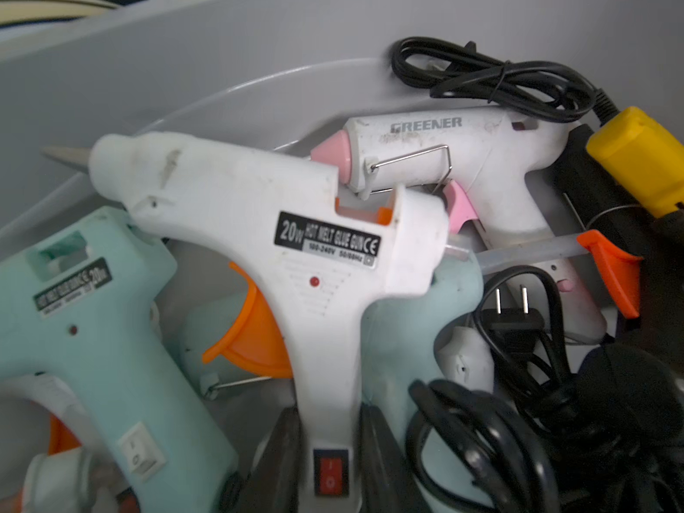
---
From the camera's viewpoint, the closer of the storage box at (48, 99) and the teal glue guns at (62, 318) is the teal glue guns.
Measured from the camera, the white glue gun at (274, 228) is 0.077 metres away.
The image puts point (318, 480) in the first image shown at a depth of 0.086 metres.
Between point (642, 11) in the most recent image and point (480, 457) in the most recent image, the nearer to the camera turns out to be point (480, 457) in the most recent image.
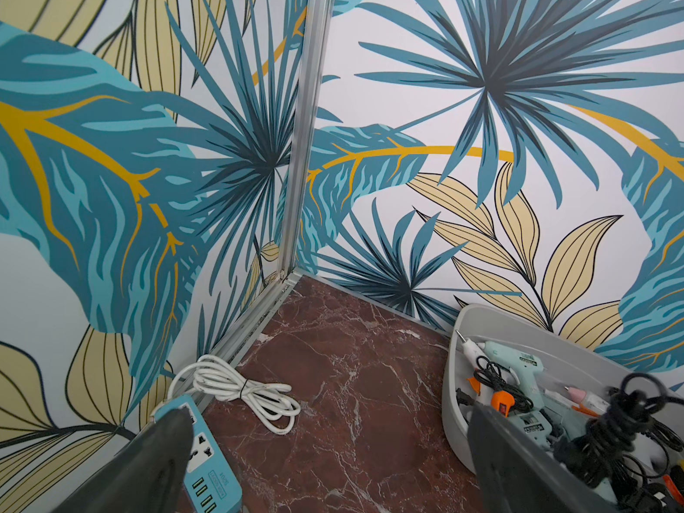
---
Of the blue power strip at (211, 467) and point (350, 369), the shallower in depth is the blue power strip at (211, 467).
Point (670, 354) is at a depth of 0.591 metres.
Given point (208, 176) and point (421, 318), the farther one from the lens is point (421, 318).
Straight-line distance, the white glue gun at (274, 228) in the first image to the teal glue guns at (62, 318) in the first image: 0.083 metres.
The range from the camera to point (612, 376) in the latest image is 0.608 metres.
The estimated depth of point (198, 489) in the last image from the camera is 0.343 metres.
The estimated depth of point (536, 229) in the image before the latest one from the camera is 0.172 metres.
